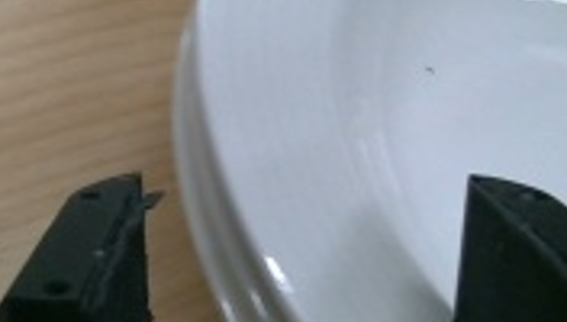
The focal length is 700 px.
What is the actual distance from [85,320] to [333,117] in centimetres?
7.3

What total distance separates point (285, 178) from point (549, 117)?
3.78 inches

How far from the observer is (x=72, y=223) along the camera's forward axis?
0.086 m

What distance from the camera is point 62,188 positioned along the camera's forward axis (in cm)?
15.6

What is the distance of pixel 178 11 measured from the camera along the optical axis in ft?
0.664

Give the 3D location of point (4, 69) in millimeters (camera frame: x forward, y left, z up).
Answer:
(171, 69, 23)

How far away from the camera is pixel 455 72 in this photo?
18.2 cm

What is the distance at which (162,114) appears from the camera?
17.8 centimetres

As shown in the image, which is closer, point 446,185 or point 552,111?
point 446,185

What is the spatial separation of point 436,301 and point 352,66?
2.32 inches

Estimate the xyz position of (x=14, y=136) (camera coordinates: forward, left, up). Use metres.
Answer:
(0.161, 0.063, 0.006)

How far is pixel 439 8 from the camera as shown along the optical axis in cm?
18.3

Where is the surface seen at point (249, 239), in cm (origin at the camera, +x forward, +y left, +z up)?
(11.0, 0.5, -1.3)

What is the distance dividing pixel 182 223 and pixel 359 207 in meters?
0.053

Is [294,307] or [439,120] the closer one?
[294,307]

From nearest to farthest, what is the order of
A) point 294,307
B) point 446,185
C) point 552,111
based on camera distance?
point 294,307
point 446,185
point 552,111

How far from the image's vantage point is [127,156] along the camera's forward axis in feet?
0.548

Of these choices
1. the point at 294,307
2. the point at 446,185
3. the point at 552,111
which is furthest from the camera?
the point at 552,111

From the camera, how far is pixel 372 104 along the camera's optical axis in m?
0.158

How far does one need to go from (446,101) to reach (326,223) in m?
0.073

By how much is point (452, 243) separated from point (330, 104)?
42 millimetres

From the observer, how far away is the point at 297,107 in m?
0.129
